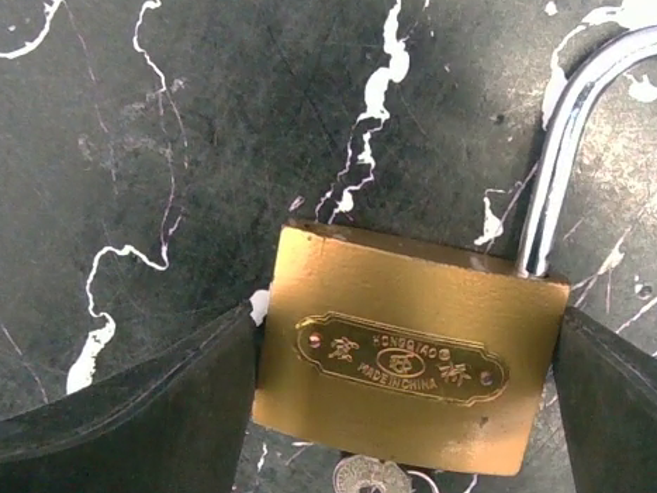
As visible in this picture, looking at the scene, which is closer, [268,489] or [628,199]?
[628,199]

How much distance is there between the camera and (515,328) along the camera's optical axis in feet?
0.431

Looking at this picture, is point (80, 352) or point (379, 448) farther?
point (80, 352)

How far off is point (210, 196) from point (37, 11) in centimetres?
5.7

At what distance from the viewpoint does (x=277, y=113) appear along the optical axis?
145 millimetres

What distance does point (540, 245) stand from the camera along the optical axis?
5.40 inches

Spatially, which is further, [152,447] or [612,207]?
[612,207]

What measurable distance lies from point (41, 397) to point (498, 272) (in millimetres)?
126

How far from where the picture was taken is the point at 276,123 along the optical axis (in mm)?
146

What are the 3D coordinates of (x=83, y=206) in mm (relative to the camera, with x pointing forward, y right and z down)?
(159, -59, -10)

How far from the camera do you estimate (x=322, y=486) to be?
167mm

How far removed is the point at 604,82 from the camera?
0.422 ft

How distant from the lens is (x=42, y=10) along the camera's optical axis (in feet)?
0.488

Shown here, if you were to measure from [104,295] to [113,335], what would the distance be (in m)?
0.011

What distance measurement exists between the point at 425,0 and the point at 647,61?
5.2cm

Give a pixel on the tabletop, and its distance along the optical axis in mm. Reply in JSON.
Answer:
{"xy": [24, 107], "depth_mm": 155}

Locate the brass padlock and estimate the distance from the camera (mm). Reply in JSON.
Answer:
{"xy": [407, 371], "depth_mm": 136}

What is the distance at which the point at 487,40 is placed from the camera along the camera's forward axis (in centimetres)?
13.3

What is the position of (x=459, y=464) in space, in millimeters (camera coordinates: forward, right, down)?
(141, 31, 51)
